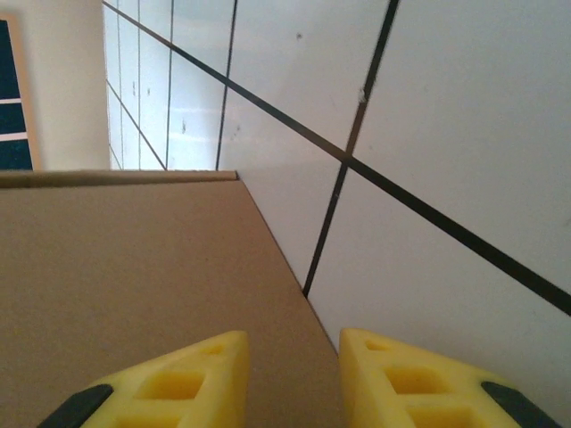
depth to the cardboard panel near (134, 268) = 12.6 cm
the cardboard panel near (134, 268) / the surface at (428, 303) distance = 9.9 cm
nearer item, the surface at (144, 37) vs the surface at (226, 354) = the surface at (226, 354)
